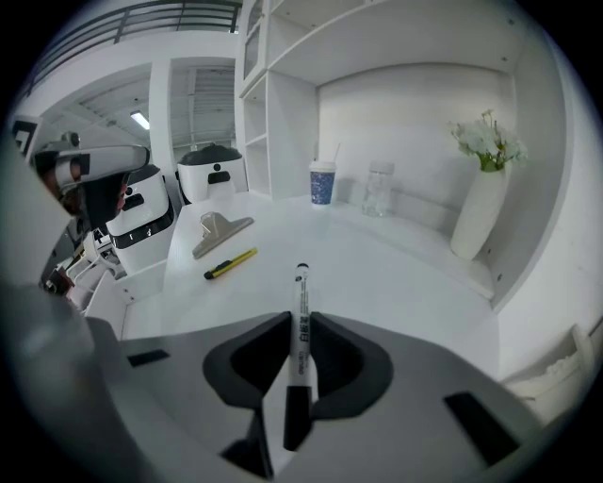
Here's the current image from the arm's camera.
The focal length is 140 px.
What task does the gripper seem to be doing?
Holding or moving a marker
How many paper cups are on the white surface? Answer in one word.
One
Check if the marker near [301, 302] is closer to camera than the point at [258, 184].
Yes
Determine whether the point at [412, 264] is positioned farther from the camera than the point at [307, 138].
No
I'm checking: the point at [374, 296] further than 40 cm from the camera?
No
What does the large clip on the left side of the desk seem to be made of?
It seems to be made of metal.
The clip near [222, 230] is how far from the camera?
28.4 cm
